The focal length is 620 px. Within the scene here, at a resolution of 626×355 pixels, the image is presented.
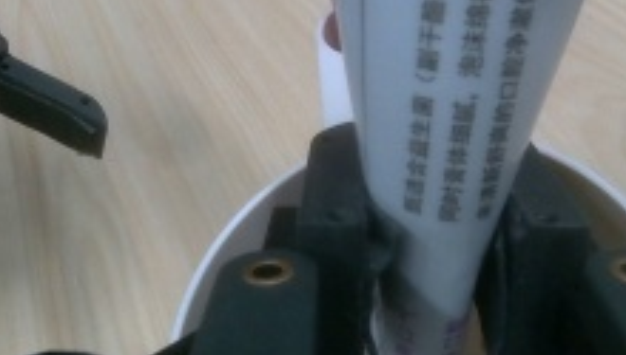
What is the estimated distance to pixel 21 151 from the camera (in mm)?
279

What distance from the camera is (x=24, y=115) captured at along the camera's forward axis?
0.693 ft

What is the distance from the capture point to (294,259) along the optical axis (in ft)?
0.238

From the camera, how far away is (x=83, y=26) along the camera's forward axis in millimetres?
325

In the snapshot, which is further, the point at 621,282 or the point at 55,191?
the point at 55,191

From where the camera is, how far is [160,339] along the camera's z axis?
0.209 metres

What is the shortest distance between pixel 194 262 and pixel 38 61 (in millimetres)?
161

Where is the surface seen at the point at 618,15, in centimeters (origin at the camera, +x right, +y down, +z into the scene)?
(12.6, -6.6, 24.0)

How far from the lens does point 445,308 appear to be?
0.275 feet

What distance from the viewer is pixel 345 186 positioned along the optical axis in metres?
0.080

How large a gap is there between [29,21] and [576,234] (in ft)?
1.112

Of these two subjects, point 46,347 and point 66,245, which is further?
point 66,245

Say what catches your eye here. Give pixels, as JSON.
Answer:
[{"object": "tube", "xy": [465, 46]}]

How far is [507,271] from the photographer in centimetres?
7.5

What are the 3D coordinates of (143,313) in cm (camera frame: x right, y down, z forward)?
(-5.7, 4.6, 21.6)

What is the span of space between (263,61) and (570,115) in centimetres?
13.3

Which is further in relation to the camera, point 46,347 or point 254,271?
point 46,347

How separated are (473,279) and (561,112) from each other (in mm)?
158
